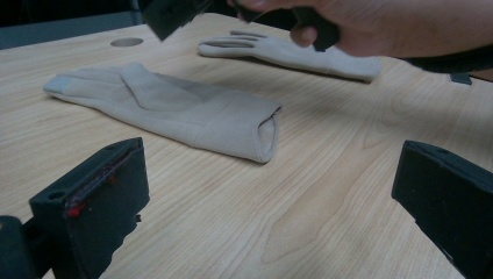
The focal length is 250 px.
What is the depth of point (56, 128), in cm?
21.6
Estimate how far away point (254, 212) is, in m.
0.155
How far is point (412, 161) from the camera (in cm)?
8.1
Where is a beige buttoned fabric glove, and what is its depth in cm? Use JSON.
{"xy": [276, 50], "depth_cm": 34.3}
